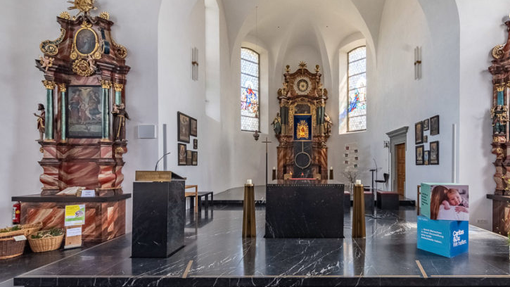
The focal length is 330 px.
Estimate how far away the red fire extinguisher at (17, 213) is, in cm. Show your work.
Edges: (17, 202), (16, 225)
Actual size ~ 36.7 cm
Size in the image = sqrt((17 - 16)**2 + (225 - 202)**2) = 23 px
Depth = focal length * actual size / size in the image = 330 * 36.7 / 23 = 526.6 cm
